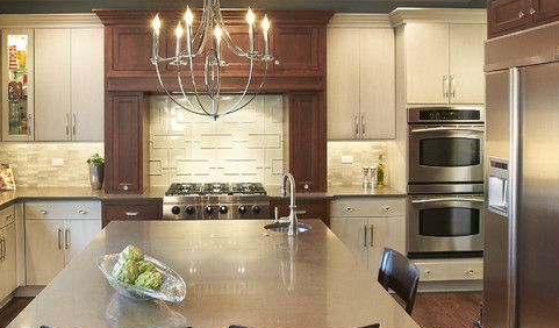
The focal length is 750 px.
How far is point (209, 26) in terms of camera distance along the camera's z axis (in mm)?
3604

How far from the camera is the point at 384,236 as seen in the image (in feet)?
21.4

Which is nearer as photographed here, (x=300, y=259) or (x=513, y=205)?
(x=300, y=259)

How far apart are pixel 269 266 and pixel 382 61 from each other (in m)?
3.87

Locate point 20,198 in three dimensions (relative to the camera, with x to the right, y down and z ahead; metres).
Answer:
(-2.16, 0.29, 6.11)

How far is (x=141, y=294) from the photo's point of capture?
105 inches

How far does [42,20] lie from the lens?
21.3ft

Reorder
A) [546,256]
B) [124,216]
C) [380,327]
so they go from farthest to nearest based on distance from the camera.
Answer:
[124,216], [546,256], [380,327]

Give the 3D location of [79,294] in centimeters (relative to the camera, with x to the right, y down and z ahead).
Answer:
(-75, 49, 276)

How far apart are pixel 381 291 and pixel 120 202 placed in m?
3.82

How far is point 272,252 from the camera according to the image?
12.1 feet

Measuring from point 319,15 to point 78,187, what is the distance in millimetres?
2670

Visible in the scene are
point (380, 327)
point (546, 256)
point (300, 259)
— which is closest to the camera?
point (380, 327)

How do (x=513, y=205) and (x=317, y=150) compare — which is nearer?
(x=513, y=205)

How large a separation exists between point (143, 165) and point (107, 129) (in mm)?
446

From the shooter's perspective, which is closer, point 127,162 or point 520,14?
point 520,14

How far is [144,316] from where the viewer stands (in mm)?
2450

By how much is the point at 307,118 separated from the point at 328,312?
4.18 m

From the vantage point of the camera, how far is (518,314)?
450 centimetres

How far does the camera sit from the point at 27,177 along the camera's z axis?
22.4ft

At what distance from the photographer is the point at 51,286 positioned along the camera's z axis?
2898mm

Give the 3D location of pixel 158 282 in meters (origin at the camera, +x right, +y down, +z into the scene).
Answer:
(-0.43, 0.42, 2.61)

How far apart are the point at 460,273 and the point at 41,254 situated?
11.9ft
